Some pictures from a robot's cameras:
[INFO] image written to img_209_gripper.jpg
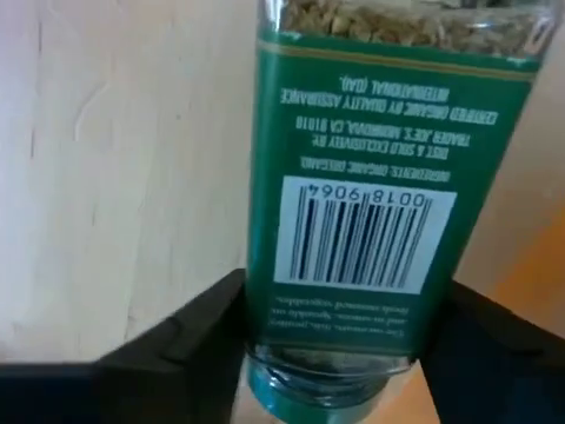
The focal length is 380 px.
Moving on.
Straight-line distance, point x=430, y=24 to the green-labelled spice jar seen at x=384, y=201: 28 millimeters.
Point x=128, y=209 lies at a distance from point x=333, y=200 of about 77 millimeters.
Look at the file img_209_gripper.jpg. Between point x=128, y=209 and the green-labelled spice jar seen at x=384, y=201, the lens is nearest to the green-labelled spice jar seen at x=384, y=201.
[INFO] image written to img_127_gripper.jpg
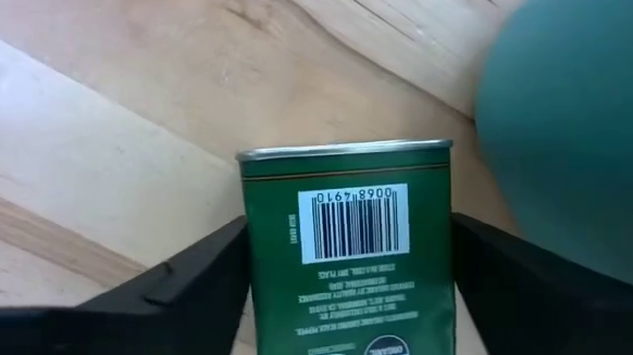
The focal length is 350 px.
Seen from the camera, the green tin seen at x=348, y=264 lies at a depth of 95 millimeters.
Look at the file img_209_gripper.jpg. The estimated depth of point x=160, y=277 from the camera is 134 millimeters.
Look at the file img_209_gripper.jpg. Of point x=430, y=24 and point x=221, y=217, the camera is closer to point x=430, y=24.
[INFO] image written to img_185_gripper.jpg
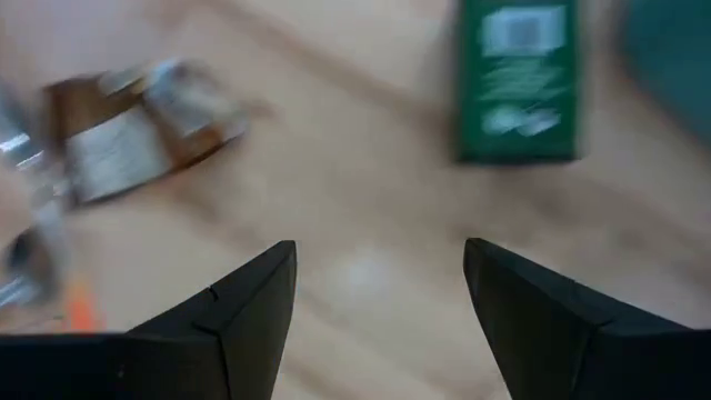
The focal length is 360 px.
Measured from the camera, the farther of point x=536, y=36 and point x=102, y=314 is point x=102, y=314.
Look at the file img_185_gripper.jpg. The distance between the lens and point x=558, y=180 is 197 millimeters.
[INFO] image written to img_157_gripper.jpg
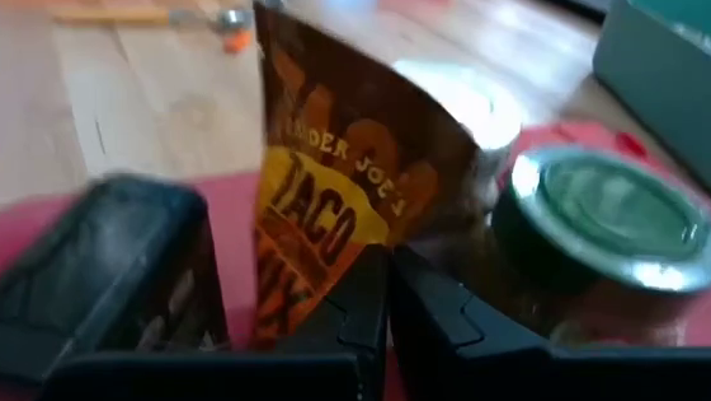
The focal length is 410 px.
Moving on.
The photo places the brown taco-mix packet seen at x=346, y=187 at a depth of 107 millimeters.
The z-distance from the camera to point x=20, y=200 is 213 millimeters.
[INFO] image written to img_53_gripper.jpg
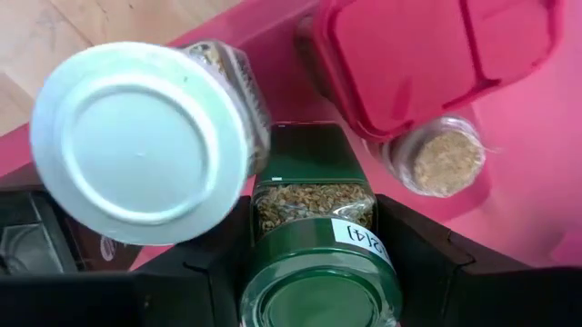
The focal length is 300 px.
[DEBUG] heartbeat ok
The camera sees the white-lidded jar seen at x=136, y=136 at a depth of 62 millimeters.
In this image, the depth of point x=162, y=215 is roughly 67 millimeters.
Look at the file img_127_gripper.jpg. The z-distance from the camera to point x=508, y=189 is 121 millimeters.
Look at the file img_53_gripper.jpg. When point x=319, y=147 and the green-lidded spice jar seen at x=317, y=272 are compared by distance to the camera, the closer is the green-lidded spice jar seen at x=317, y=272.
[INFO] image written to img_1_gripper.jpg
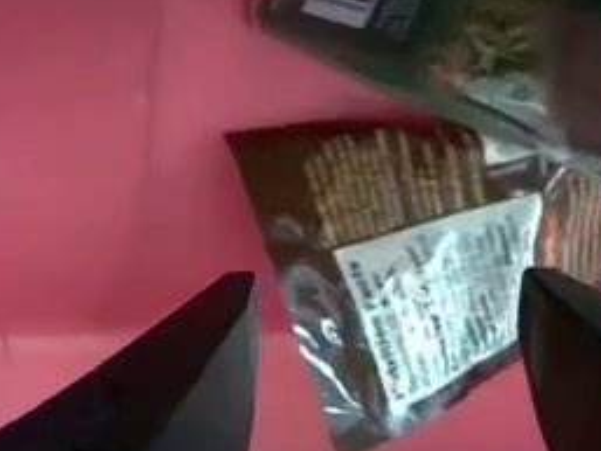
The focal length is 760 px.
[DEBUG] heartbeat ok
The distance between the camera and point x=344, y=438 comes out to 174 millimeters.
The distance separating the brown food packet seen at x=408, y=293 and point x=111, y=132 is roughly 82 millimeters.
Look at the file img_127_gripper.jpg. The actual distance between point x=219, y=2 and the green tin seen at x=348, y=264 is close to 92 millimeters.
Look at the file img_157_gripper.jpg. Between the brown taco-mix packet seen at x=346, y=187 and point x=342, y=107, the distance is 20 millimeters.
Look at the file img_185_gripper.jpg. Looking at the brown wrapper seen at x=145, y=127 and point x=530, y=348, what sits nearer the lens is point x=530, y=348.
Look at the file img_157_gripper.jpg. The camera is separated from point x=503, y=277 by 91 millimeters.
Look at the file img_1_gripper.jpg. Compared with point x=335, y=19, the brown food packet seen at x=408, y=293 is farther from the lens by 55 millimeters.
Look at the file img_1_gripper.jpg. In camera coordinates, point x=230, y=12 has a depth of 175 millimeters.
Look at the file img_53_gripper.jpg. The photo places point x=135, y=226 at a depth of 69 millimeters.
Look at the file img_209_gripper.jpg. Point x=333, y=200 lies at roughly 67 millimeters from the camera.
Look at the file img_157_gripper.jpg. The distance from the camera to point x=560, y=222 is 82 millimeters.
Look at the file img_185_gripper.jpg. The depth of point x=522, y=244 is 200 millimeters.
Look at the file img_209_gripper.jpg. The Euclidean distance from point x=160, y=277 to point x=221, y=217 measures 36 millimeters.
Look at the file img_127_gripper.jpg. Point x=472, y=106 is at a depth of 125 millimeters.
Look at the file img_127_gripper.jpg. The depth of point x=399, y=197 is 94 millimeters.
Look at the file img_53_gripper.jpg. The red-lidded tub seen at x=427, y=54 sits 84 millimeters from the camera.
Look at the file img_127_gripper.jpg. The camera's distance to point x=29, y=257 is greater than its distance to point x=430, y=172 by 22 millimeters.
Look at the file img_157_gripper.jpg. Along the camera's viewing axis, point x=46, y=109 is 271 millimeters out.
